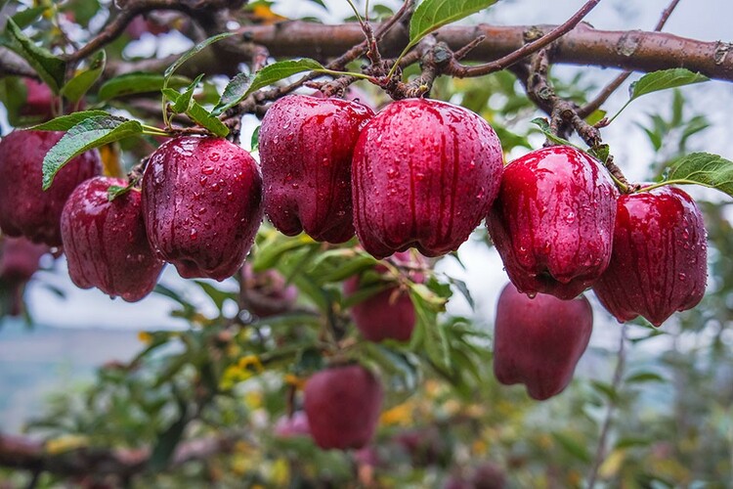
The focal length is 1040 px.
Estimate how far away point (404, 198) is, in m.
0.517
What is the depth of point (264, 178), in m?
0.562
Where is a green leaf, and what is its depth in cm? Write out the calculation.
Location: (86, 141)
Edge pixels: (43, 165), (136, 120)
Size in pixels = √((136 − 43)² + (165 − 120)²) = 103 px
Physical size ≈ 5.4 cm
Distance from the camera = focal length × physical size ÷ size in pixels = 1040 × 5.4 ÷ 103 = 54.5 cm
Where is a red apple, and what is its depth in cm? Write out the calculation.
Location: (422, 177)
Edge pixels: (371, 253), (469, 111)
Size in pixels = √((469 − 371)² + (253 − 111)²) = 173 px
Physical size ≈ 8.6 cm
Distance from the camera = focal length × physical size ÷ size in pixels = 1040 × 8.6 ÷ 173 = 51.7 cm
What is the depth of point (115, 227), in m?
0.611
